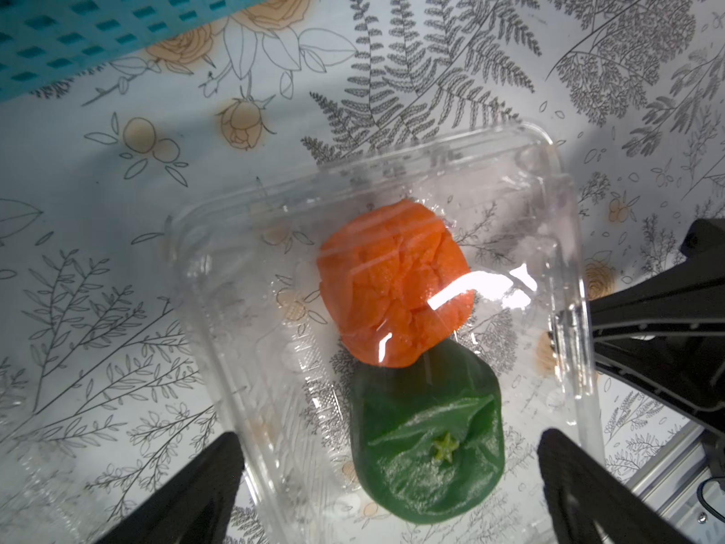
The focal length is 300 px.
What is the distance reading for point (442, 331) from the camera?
0.391 ft

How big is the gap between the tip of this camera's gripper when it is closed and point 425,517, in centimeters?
5.3

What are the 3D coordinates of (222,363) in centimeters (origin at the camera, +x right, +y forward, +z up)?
(-6.5, 14.9, -4.0)

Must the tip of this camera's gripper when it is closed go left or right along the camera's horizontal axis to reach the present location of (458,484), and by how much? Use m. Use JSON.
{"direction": "right", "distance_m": 0.031}

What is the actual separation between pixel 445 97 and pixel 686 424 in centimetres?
30.9

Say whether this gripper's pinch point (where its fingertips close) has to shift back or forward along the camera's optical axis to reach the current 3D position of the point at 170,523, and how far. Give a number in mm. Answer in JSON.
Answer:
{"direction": "back", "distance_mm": 19}

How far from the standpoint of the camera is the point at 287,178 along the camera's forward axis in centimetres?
14.2

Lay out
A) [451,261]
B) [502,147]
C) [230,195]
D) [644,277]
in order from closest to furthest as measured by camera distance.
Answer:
[451,261], [230,195], [502,147], [644,277]

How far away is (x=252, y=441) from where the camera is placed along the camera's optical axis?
0.158 meters

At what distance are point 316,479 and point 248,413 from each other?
5.2 centimetres

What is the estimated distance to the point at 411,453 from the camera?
11.9 cm

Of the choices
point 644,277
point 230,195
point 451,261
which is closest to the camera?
point 451,261

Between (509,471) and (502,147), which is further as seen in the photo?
(509,471)

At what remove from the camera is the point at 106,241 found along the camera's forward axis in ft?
0.437

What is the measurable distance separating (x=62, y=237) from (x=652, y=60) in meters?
0.316

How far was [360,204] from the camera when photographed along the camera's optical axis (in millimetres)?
151

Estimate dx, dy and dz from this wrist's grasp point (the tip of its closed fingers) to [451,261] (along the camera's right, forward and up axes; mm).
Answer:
(27, 22, 54)

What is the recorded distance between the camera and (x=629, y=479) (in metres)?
0.223

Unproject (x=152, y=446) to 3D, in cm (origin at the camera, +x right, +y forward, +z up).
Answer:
(-9.6, 14.9, -7.5)

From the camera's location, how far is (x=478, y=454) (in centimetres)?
12.2

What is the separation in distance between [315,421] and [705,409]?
17.3 cm

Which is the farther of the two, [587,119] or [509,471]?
[509,471]

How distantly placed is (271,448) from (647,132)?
11.06 inches

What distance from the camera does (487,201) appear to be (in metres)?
0.163

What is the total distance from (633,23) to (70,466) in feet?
1.170

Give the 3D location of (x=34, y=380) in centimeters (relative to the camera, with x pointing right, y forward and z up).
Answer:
(-13.3, 13.6, -4.1)
